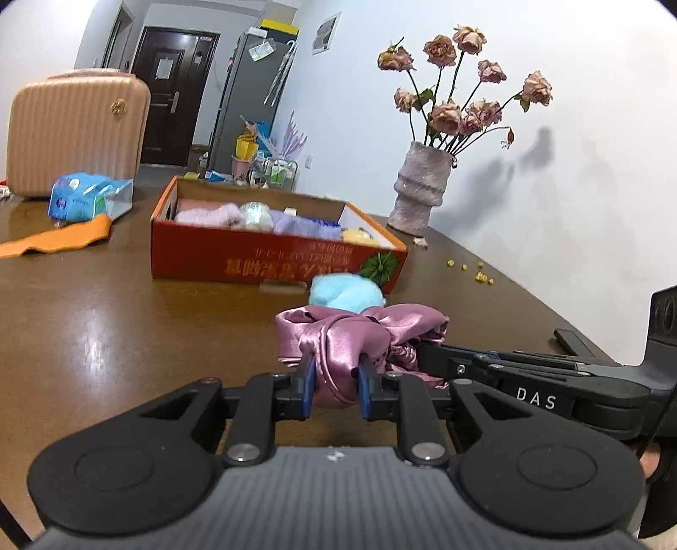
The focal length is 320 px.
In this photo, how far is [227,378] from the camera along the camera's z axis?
23.2cm

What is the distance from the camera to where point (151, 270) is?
311mm

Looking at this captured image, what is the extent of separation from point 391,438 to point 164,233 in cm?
28.8

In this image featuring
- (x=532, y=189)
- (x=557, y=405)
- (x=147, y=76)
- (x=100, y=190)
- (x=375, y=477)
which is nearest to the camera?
(x=375, y=477)

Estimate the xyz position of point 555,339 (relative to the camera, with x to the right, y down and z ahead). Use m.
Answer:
(0.412, 0.107, 0.488)

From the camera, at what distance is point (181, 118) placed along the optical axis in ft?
12.268

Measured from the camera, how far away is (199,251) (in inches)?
12.37

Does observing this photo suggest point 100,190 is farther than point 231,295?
Yes

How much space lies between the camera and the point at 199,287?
1.082 ft

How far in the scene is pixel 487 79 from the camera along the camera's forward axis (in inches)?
20.45

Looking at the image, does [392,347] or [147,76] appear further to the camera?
[147,76]

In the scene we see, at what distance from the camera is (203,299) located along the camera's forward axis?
313 millimetres

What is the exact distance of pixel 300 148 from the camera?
213.5 cm

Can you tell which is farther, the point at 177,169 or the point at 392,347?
the point at 177,169

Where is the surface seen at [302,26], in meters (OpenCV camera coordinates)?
(-0.346, -2.544, 2.365)

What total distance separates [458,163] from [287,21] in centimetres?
333.0

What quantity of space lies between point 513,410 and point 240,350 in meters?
0.234

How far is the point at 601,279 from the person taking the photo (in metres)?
0.532

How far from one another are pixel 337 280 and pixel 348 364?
226mm

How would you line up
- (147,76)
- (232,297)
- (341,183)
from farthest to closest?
(147,76), (341,183), (232,297)

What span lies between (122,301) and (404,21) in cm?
162.2

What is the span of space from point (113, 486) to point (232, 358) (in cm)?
22.0

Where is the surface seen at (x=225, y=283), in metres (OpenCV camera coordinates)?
(-0.130, 0.001, 0.351)
